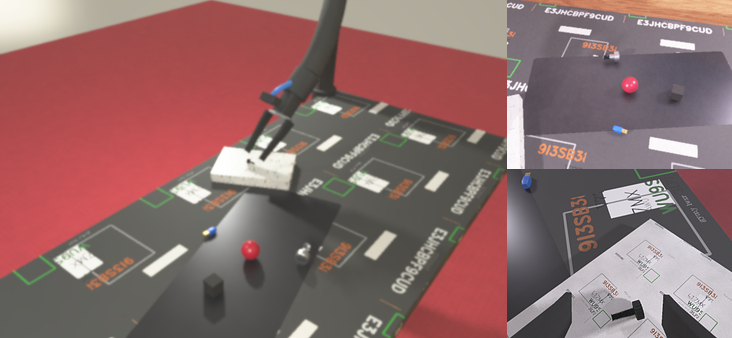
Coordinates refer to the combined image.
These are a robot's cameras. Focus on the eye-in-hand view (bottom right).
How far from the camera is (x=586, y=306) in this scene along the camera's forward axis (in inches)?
6.57

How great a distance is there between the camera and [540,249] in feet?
0.787

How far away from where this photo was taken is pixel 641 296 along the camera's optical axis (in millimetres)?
169

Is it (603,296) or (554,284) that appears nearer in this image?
(603,296)

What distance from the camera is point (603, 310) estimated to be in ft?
0.538

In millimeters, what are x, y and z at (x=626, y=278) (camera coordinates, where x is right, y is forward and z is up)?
(6, 180, -23)

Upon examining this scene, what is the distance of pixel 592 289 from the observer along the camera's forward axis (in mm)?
176

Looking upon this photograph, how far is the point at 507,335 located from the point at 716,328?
6.25 inches

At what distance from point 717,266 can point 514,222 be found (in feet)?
0.820

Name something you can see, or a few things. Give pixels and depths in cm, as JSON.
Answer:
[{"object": "book", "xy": [646, 280], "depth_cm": 17.8}, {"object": "bolt", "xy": [632, 311], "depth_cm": 15.2}, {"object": "plug", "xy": [526, 181], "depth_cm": 31.0}]

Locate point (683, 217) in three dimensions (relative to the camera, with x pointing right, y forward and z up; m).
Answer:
(0.081, 0.256, 0.044)

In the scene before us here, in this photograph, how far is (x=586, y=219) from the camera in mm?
266

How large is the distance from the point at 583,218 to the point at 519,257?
91 millimetres

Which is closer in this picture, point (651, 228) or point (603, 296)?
point (603, 296)

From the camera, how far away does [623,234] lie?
24.6 centimetres

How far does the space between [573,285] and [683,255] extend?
0.104 metres

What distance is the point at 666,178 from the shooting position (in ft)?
1.014
